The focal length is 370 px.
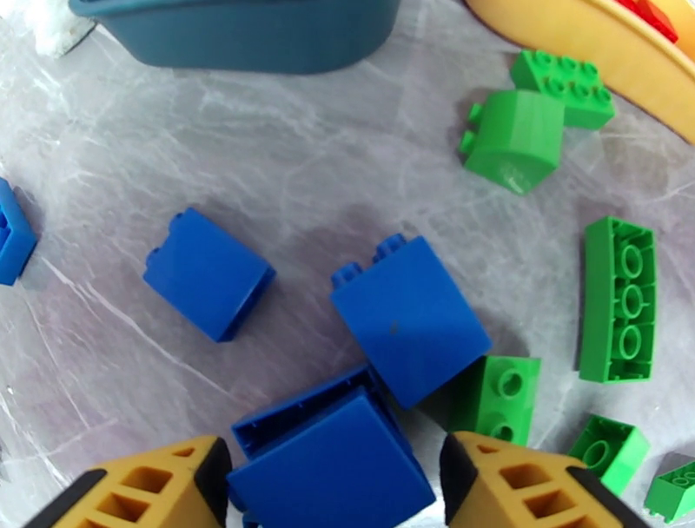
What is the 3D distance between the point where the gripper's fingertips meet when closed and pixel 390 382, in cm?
2.3

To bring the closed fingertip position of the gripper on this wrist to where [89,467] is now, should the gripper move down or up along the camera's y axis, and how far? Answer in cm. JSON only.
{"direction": "down", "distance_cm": 4.4}

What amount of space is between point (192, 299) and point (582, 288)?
153mm

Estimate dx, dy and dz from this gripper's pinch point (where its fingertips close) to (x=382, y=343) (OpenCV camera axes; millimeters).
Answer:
(10, -30, 6)

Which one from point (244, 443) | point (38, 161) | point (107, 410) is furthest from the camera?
point (38, 161)

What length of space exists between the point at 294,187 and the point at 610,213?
0.477 feet

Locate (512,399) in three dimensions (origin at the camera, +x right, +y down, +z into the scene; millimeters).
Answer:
(53, 38, 95)

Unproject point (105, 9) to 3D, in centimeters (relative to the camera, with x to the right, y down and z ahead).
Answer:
(-8.5, -9.7, 8.2)

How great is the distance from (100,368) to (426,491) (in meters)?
0.136

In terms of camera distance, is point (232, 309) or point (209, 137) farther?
point (209, 137)

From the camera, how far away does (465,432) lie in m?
0.084

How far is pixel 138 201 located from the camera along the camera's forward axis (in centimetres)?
13.8

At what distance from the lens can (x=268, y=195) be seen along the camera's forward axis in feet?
0.446

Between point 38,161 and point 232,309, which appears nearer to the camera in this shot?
point 232,309

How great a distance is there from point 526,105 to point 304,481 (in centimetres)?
13.8

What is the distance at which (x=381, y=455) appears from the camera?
0.070 meters

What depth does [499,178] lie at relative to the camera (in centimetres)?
13.0

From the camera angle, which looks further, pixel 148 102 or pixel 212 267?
pixel 148 102

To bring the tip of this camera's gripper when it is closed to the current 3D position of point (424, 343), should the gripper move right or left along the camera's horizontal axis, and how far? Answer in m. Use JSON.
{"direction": "right", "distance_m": 0.021}

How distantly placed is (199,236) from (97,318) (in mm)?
66

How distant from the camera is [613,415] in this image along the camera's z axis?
0.118 meters

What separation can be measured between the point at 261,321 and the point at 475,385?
7.7 cm

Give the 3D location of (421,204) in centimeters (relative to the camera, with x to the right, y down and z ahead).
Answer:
(3.2, -2.6, 13.4)

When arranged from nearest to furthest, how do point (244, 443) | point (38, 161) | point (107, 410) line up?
point (244, 443)
point (107, 410)
point (38, 161)

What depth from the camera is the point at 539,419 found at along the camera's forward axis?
0.395 ft

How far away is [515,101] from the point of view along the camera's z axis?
0.112m

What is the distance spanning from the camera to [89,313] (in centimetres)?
13.1
